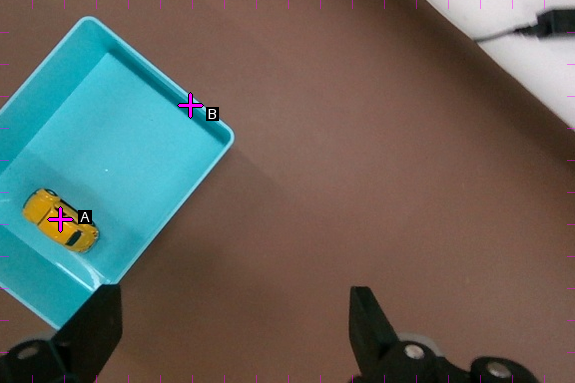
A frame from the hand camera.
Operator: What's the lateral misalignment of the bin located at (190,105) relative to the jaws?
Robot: About 8.7 cm left.
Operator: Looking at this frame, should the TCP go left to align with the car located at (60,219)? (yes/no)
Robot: Yes.
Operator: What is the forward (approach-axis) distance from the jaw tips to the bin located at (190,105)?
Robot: 36.9 cm ahead.
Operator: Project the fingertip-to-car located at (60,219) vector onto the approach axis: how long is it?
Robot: 34.2 cm more.
